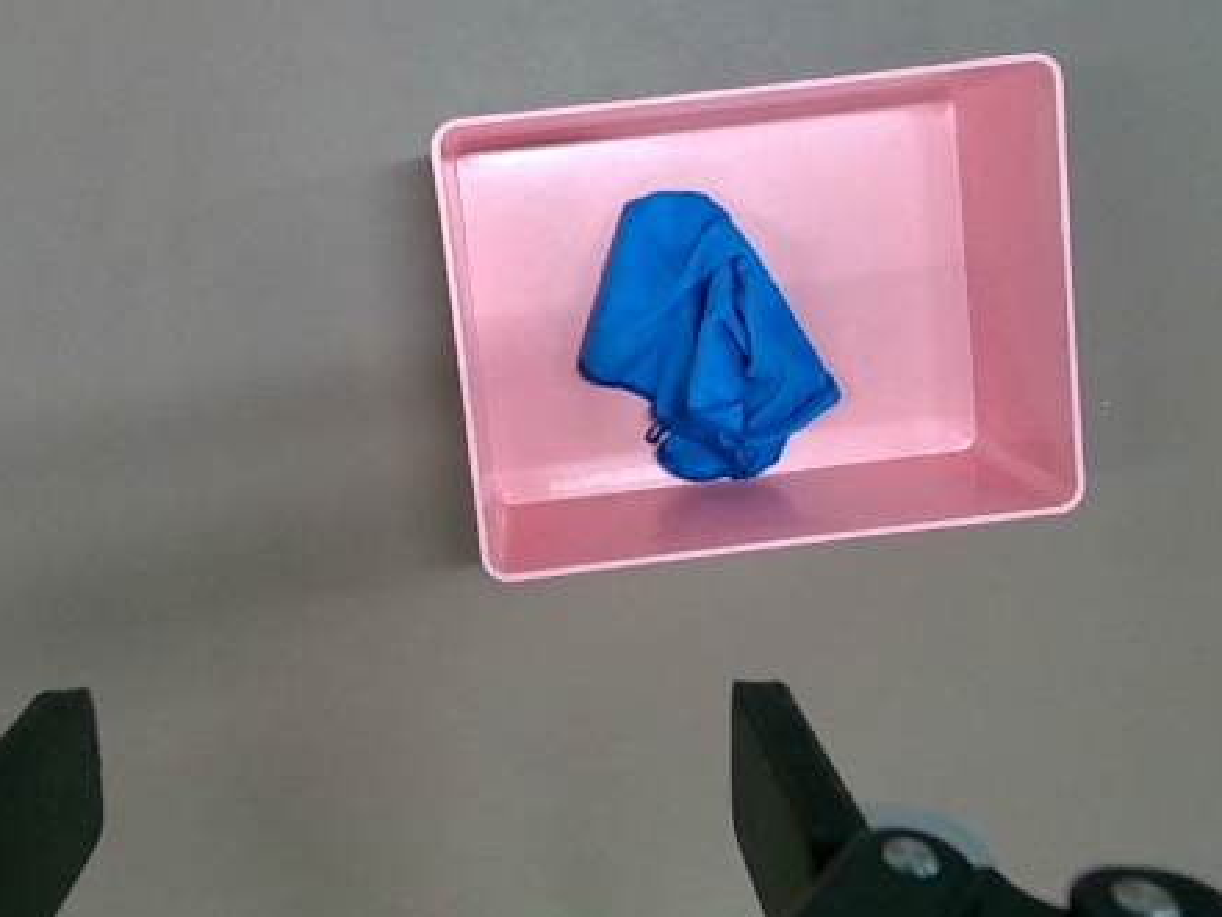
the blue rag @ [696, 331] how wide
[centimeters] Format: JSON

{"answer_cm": 10.3}

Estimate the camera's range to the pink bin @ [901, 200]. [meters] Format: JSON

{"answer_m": 0.638}

